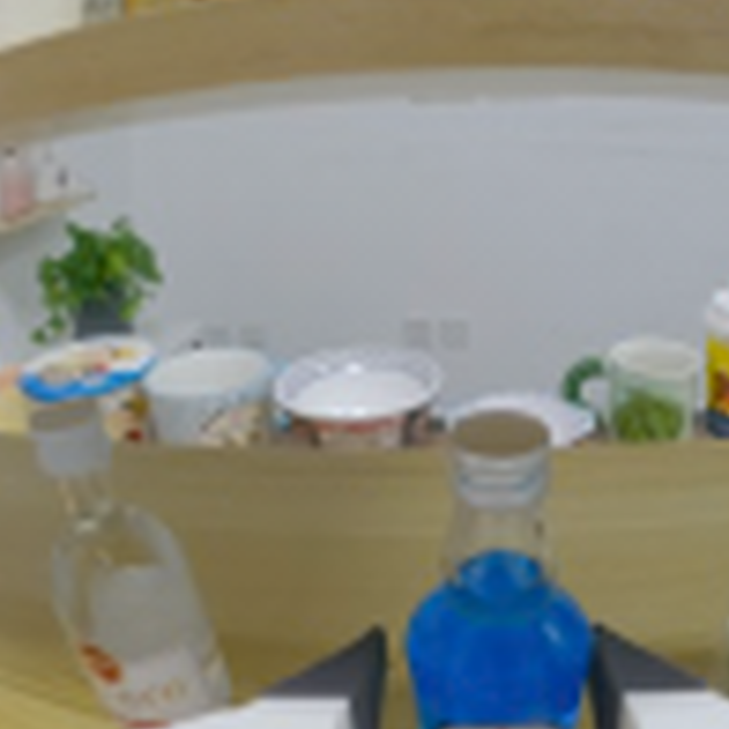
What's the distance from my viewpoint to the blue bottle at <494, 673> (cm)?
11.5
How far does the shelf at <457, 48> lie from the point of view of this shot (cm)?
6.4
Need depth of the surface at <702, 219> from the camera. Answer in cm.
175.4
